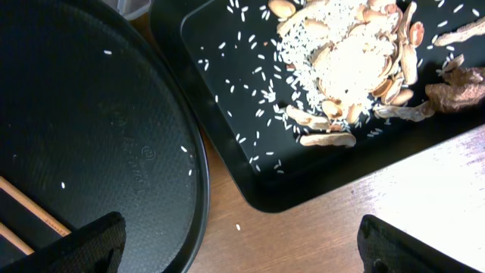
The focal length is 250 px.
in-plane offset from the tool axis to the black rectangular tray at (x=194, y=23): Left by 4cm and up by 7cm.
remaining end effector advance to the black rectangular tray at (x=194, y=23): 15cm.
